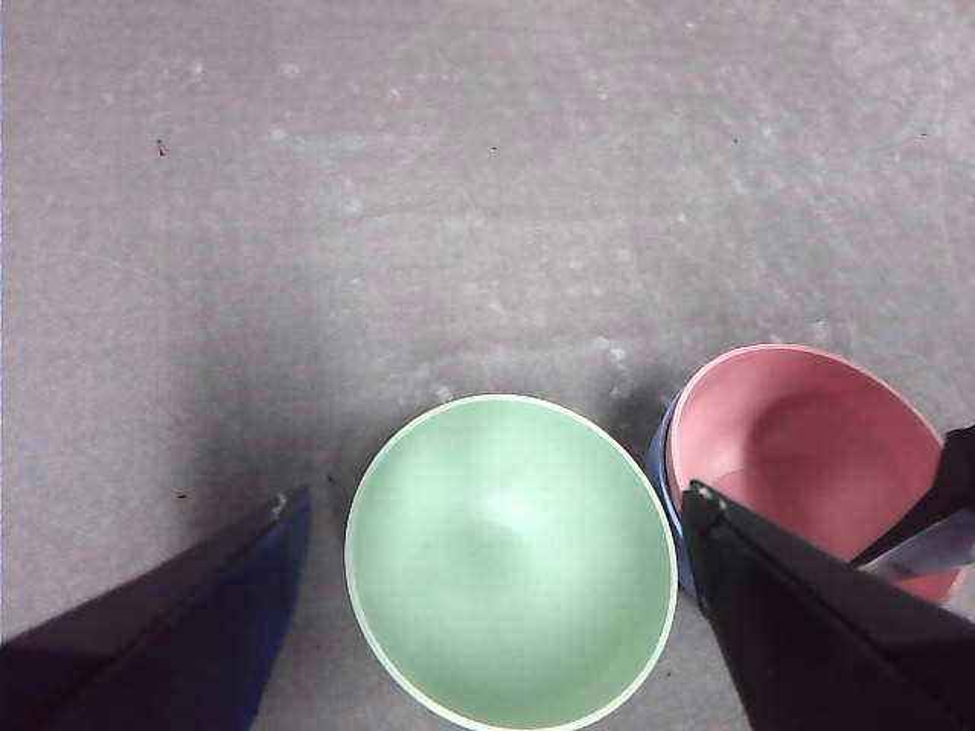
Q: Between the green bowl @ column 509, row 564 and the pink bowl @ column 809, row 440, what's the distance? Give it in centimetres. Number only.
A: 19.4
